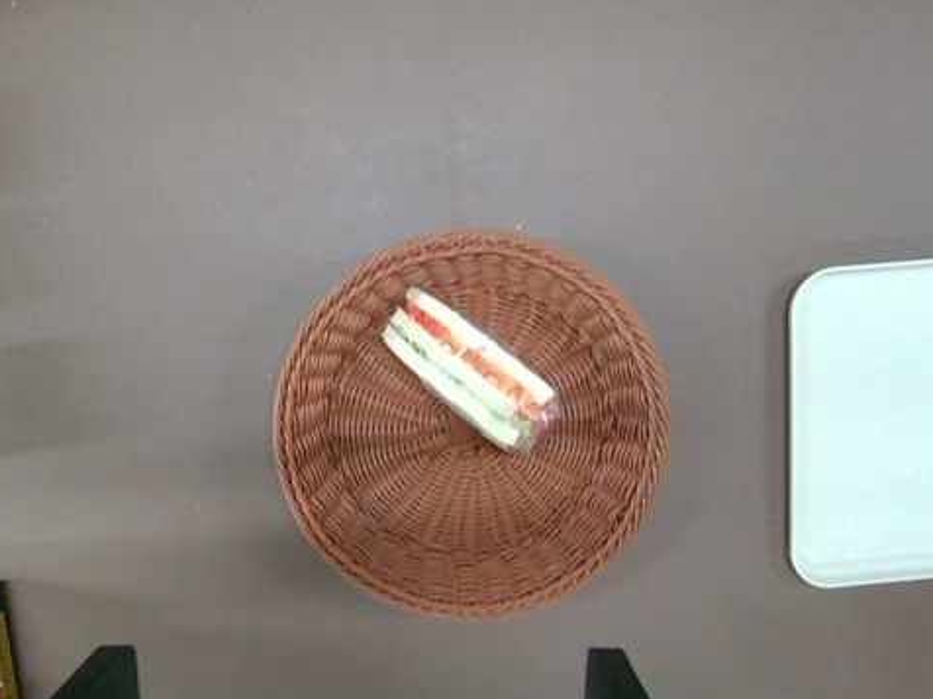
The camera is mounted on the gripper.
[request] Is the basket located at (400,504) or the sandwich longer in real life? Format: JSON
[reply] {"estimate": "basket"}
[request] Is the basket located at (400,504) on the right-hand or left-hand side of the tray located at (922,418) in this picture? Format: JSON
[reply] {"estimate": "left"}
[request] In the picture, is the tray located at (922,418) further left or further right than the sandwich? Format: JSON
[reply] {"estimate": "right"}
